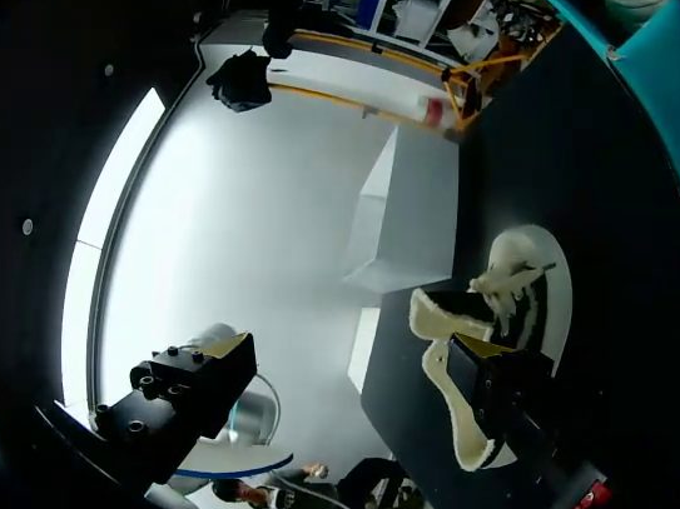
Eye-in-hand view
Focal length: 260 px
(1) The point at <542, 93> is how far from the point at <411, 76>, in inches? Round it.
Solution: Around 78 in, point to point.
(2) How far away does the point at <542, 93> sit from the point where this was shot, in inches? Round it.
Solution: About 9 in.
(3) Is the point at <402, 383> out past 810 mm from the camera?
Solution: Nope.
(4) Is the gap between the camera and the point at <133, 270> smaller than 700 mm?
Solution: Nope.
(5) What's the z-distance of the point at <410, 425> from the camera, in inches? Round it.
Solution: Estimated at 16 in.
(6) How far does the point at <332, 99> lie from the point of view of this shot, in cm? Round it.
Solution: The camera is 130 cm from the point at <332, 99>.
